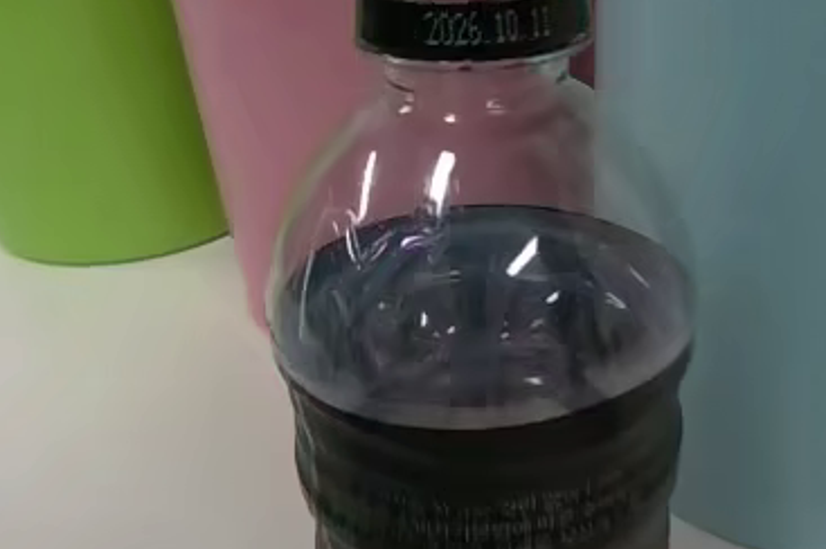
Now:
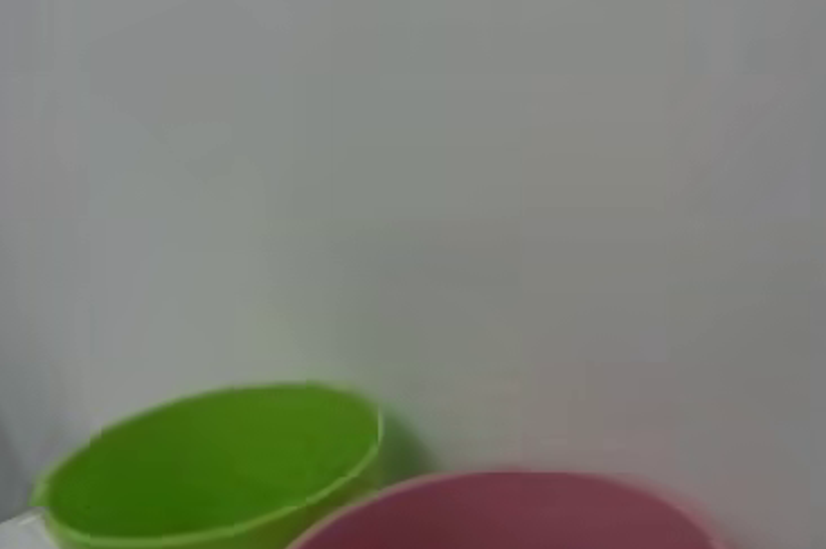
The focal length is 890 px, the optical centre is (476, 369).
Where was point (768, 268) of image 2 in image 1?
out of view
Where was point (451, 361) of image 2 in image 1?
out of view
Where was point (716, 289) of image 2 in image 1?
out of view
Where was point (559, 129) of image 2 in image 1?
out of view
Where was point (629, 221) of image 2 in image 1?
out of view
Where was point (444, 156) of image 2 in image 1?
out of view
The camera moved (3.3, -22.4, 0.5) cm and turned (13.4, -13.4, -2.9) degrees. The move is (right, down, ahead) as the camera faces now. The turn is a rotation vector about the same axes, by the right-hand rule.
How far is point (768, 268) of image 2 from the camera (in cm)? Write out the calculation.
In image 1: out of view, so can't triangulate
Depth by eye ≈ 28.4 cm
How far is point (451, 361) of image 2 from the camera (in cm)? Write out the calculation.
In image 1: out of view, so can't triangulate
Depth by eye ≈ 41.4 cm
